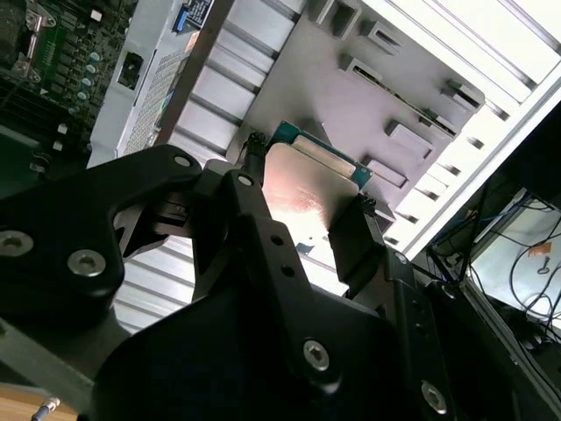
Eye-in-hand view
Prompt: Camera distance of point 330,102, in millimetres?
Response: 372 mm

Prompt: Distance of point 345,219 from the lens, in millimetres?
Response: 148 mm

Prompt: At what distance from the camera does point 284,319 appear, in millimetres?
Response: 65 mm

